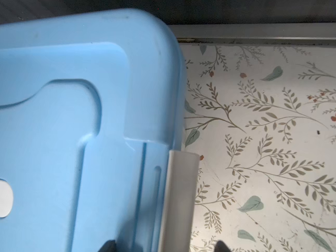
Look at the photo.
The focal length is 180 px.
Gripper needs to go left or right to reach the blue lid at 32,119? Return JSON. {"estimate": "left"}
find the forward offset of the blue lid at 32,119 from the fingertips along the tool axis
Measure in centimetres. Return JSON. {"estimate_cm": 5.4}
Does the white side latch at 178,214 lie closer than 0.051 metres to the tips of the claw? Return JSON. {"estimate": true}
